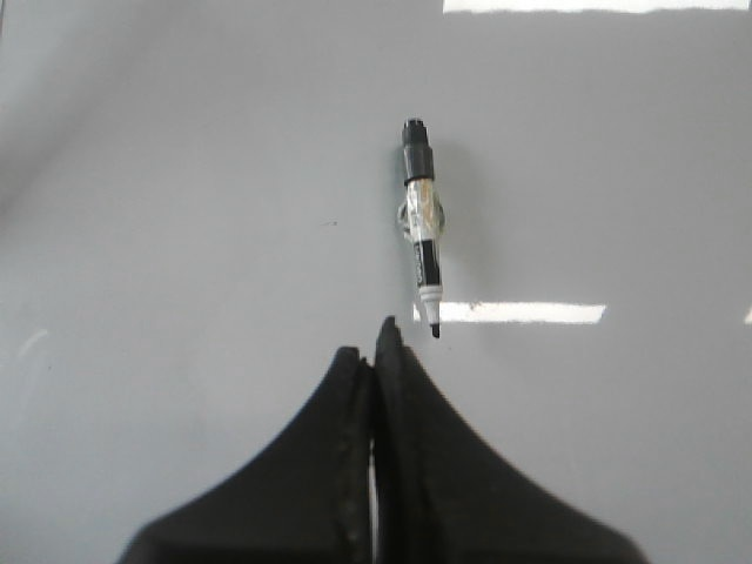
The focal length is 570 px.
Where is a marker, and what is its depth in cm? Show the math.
Position in the image: (424, 208)
Opposite edges: (417, 118), (431, 330)
Apparent span = √((431 − 417)² + (330 − 118)²) = 212 px
True span ≈ 13.6 cm
Depth = focal length × true span / apparent span = 570 × 13.6 / 212 = 36.6 cm
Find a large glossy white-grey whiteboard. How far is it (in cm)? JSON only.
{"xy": [200, 165], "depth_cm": 38.5}
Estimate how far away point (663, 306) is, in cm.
37.0
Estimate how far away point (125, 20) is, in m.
0.404
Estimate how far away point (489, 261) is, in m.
0.374
